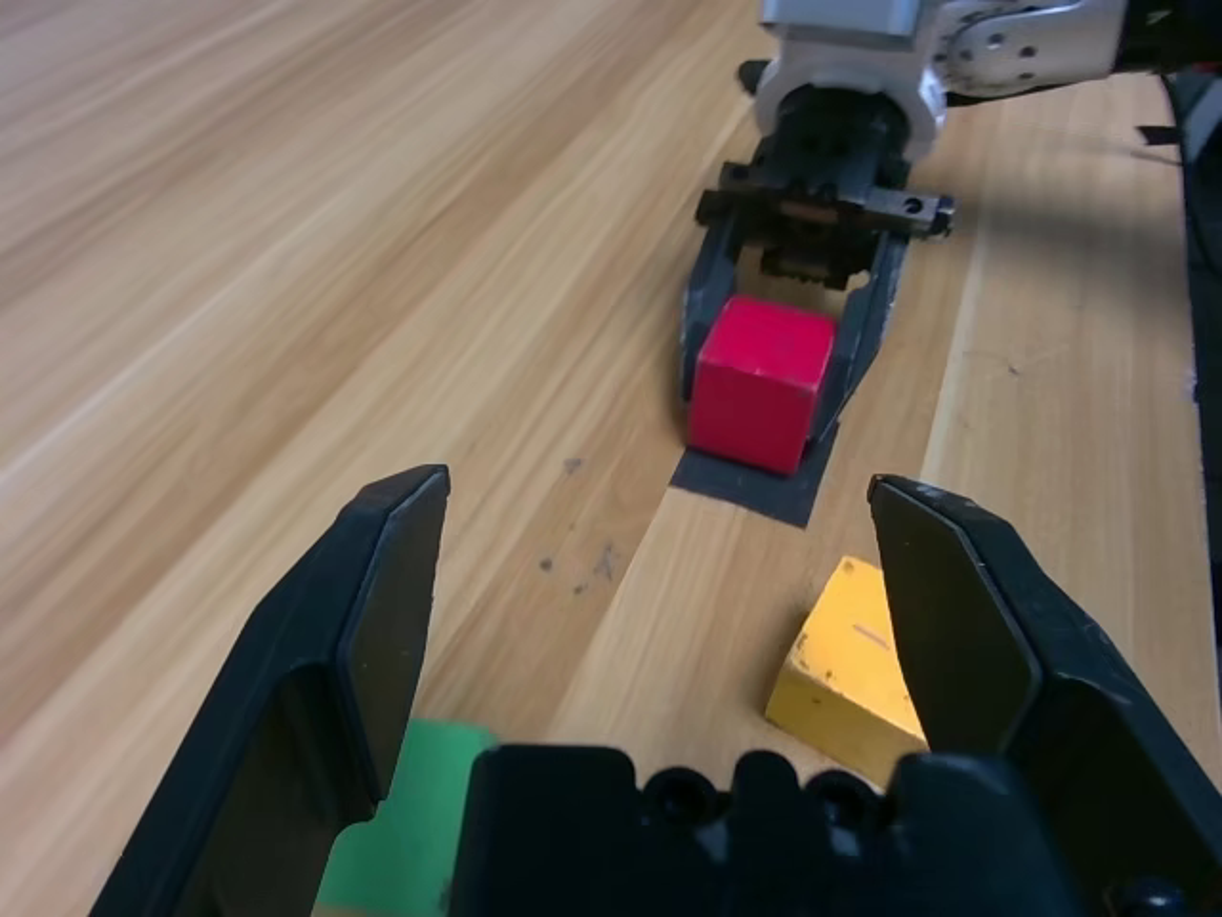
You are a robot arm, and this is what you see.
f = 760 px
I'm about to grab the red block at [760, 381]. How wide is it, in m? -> 0.040 m
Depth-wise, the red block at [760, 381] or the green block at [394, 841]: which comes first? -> the green block
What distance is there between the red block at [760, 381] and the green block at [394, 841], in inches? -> 6.5 in
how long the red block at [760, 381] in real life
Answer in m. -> 0.056 m
